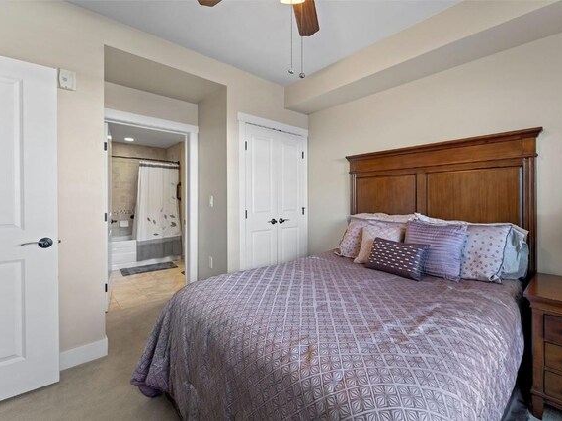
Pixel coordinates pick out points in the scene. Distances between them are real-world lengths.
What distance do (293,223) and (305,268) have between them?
156cm

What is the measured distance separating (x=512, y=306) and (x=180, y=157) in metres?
5.68

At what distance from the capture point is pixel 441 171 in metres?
2.45

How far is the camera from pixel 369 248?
229 centimetres

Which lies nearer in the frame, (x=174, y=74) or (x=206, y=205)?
(x=174, y=74)

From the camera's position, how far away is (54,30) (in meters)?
2.04

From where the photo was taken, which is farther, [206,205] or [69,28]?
[206,205]

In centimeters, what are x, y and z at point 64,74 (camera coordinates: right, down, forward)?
(-159, -100, 206)

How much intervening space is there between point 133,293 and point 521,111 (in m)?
4.61

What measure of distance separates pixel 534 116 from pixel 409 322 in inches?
78.2

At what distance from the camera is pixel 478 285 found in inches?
66.2

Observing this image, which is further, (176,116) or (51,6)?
(176,116)

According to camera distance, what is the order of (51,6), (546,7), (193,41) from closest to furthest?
(546,7) → (51,6) → (193,41)

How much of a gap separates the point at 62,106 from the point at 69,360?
74.5 inches

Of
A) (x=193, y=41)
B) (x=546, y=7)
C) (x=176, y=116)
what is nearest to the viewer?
(x=546, y=7)

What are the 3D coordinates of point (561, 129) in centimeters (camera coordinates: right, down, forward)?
(200, -58, 187)

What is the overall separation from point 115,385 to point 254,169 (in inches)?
90.7

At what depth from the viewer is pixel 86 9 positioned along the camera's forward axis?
214cm

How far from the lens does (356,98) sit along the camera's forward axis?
3.10 m

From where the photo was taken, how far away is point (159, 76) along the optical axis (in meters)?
2.75

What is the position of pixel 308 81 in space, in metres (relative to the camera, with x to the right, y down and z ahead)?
(0.33, -1.50, 3.15)

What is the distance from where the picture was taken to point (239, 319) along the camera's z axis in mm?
1226

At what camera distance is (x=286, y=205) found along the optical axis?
11.7 ft
